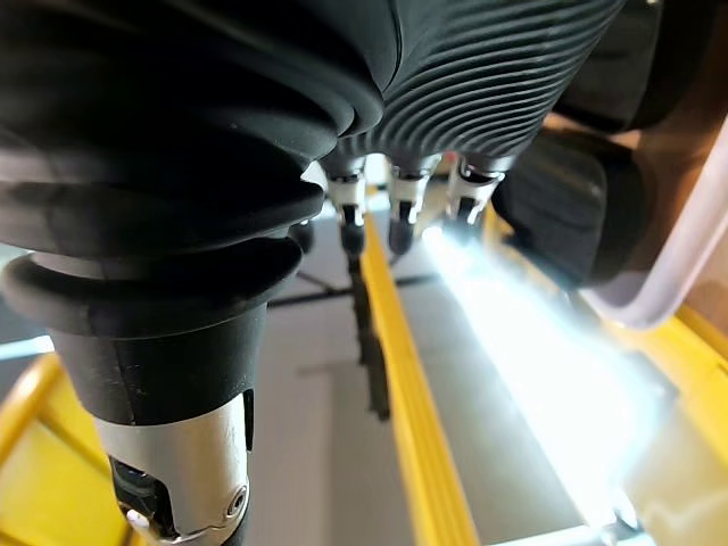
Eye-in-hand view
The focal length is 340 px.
Roughly how far is the surface at <432, 39> from the surface at <630, 241> in the actual scene?

31.8 cm

From where the camera is, is the surface at <472, 106> the more distant one compared to the surface at <80, 385>?

yes

Give the depth of the surface at <432, 39> relative to the camera.

6.1 cm

